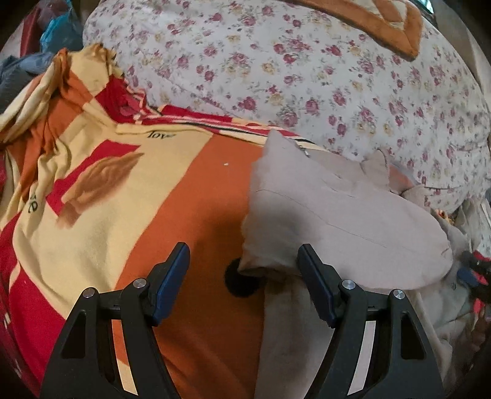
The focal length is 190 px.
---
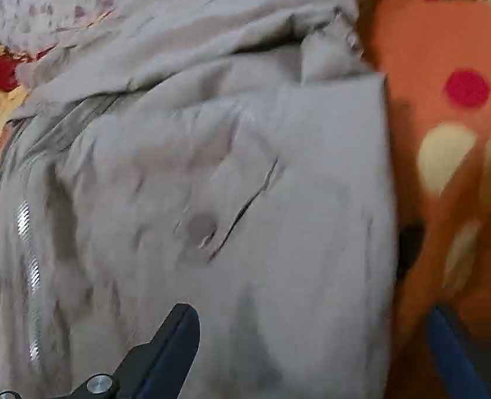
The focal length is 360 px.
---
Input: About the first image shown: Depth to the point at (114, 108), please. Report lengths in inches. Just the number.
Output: 10.1
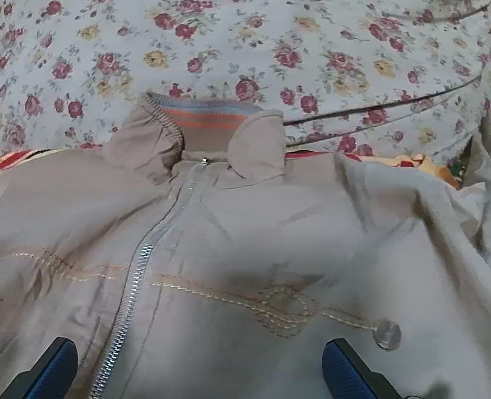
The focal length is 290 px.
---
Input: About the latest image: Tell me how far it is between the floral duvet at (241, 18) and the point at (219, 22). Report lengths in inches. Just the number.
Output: 1.0
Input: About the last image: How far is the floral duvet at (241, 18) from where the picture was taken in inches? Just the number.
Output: 11.4
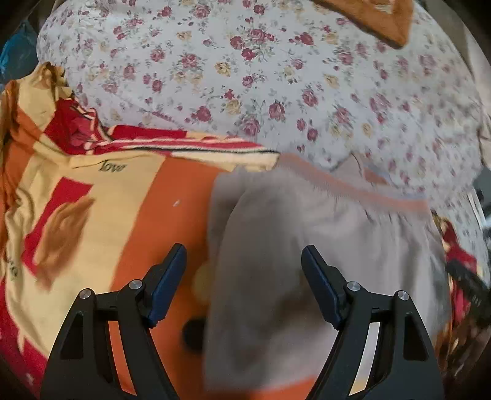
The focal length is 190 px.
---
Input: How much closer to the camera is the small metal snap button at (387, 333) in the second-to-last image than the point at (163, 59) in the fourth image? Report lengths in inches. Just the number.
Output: 4.3
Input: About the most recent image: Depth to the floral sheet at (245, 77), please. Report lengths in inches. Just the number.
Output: 9.3
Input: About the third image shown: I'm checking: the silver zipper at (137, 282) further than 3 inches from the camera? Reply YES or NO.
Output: YES.
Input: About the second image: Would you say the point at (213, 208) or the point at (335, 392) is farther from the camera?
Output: point at (213, 208)
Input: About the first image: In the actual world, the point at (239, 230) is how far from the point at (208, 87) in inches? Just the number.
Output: 10.8
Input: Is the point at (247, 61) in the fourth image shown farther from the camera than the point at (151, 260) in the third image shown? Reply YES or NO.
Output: YES.
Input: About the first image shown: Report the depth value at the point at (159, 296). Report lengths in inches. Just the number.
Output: 2.7
